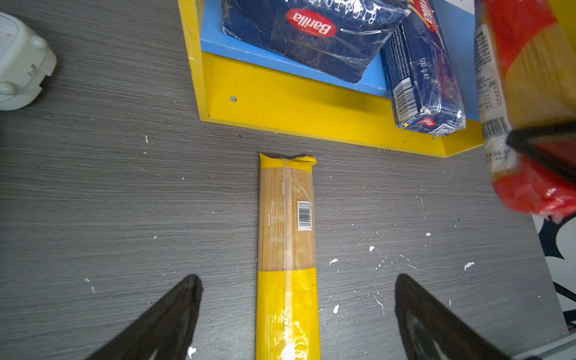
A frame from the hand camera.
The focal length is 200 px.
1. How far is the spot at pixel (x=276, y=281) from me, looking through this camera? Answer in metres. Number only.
0.25
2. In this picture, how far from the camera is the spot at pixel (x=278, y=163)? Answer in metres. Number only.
0.29
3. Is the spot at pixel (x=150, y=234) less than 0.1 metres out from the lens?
No.
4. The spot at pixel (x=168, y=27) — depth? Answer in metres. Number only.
0.31
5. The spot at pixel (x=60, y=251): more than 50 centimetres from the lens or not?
No.
